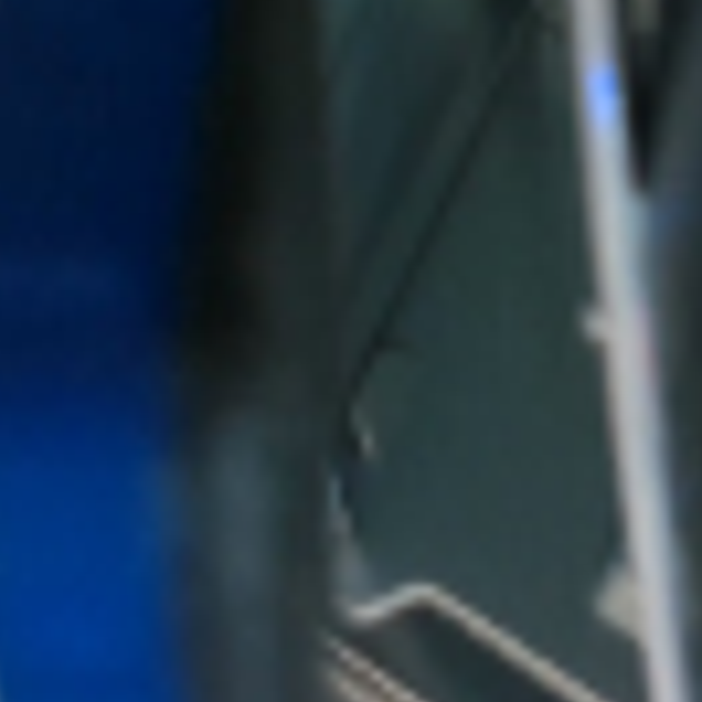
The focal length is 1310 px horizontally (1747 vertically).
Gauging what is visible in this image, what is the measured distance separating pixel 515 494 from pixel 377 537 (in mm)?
21

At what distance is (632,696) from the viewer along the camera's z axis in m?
0.173

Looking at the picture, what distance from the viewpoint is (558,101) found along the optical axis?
217 millimetres

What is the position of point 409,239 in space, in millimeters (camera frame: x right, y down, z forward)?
(9, -13, 210)

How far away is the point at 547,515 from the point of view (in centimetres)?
18.7

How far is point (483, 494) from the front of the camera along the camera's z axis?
191mm

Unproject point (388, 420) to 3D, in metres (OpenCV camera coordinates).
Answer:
(0.006, 0.008, 0.200)

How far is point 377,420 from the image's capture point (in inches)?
7.89

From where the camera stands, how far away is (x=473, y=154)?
21.6cm

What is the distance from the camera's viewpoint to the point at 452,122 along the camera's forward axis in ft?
0.704

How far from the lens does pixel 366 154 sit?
198mm

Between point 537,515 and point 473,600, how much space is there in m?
0.013

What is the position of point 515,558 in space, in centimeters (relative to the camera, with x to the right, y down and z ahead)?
(2.3, 2.2, 18.6)

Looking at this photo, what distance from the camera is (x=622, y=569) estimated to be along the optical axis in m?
0.181
